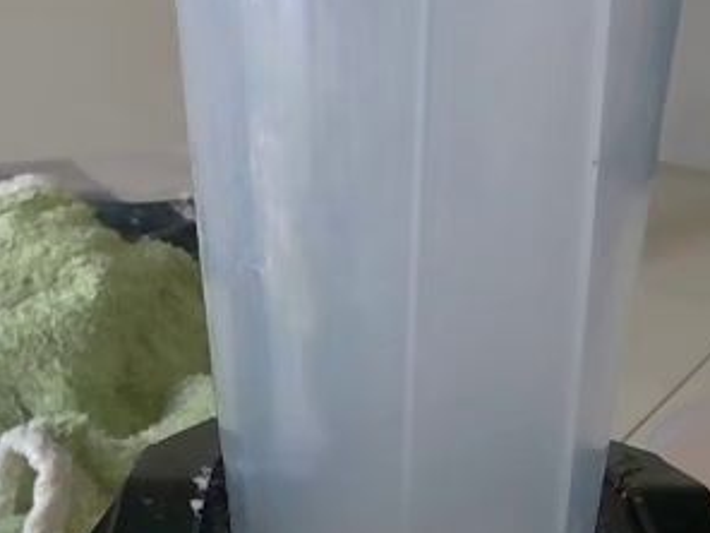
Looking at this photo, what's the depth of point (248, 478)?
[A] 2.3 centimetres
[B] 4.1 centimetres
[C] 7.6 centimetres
C
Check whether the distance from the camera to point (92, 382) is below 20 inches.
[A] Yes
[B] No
A
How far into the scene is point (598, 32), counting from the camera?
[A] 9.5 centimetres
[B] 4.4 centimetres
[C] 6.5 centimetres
C
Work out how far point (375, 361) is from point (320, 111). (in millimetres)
18 millimetres.
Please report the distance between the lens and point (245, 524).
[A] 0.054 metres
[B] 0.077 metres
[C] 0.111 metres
B
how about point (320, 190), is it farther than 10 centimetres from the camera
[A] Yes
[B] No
B
